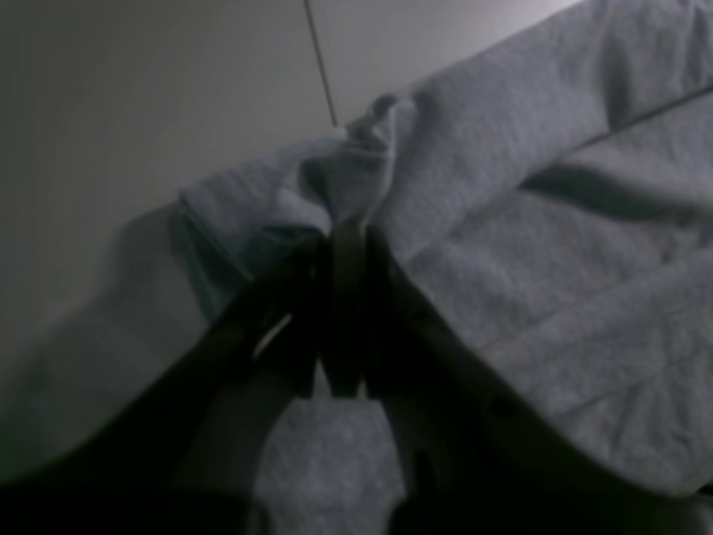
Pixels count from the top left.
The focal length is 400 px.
Question: Guess how far the point at (26, 140) is from the lens.
A. 4.9 inches B. 8.2 inches
Answer: A. 4.9 inches

Question: what is distance of the point at (73, 27) to the camera
A. 19.9 inches B. 10.0 inches C. 39.9 inches D. 5.0 inches
Answer: D. 5.0 inches

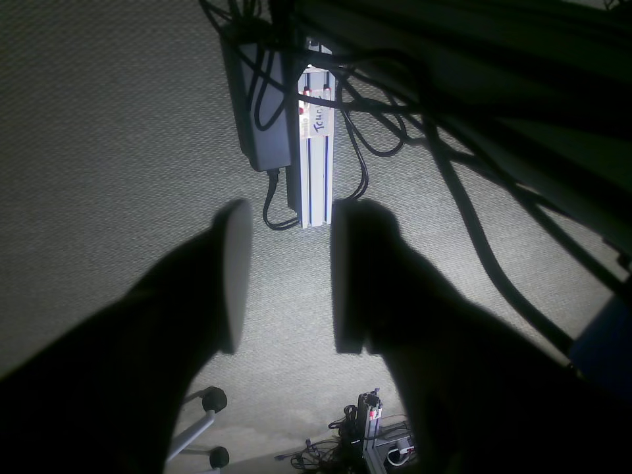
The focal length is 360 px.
Question: Guess how far the point at (64, 261) is from the lens.
A. 13.9 inches B. 26.5 inches C. 50.6 inches D. 96.5 inches
Answer: B. 26.5 inches

Question: what is distance of the point at (24, 221) to the camera
A. 34.9 inches B. 24.1 inches
Answer: B. 24.1 inches

